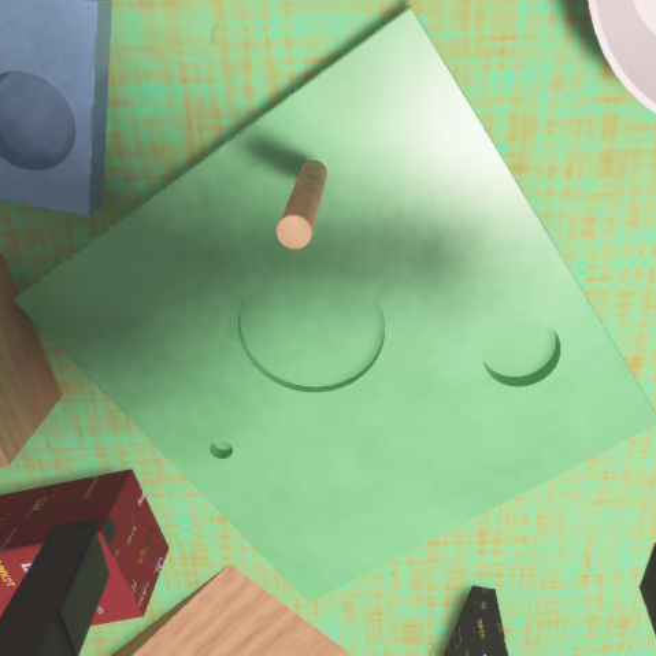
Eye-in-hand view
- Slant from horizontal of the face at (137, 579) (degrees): 90
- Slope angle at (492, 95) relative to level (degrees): 0
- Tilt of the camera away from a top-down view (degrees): 26
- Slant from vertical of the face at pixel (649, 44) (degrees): 33
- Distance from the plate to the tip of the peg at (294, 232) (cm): 6.4
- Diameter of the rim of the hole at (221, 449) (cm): 0.9
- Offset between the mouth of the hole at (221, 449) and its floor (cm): 0.6
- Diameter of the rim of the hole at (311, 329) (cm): 5.4
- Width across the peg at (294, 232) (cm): 0.9
